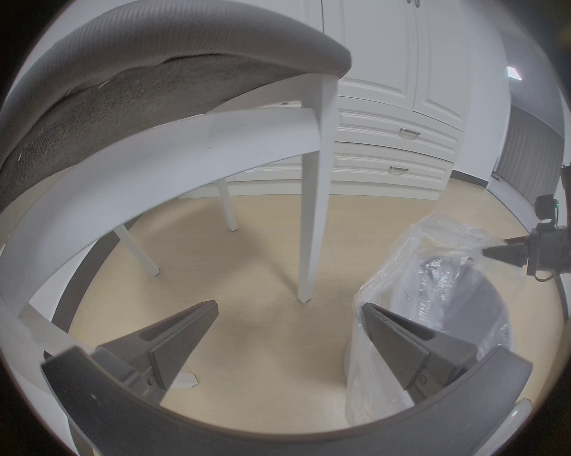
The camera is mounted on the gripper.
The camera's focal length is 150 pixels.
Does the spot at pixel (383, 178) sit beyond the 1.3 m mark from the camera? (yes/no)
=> no
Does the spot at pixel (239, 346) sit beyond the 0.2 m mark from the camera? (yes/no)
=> yes
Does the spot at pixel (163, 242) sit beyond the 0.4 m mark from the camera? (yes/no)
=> yes
